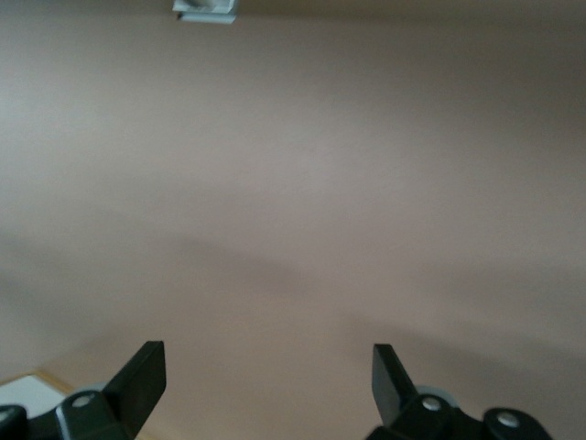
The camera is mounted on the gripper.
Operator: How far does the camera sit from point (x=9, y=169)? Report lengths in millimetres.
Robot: 538mm
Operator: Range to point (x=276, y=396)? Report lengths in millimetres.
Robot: 369mm
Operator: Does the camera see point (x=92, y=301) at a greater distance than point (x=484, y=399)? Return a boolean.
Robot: true
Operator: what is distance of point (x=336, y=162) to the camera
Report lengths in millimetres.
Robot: 339mm
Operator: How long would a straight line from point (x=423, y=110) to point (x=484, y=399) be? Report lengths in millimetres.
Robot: 251mm
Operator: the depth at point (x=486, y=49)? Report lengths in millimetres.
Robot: 289mm
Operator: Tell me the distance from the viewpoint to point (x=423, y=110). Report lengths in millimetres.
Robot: 309mm
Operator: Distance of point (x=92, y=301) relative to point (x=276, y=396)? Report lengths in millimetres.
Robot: 285mm
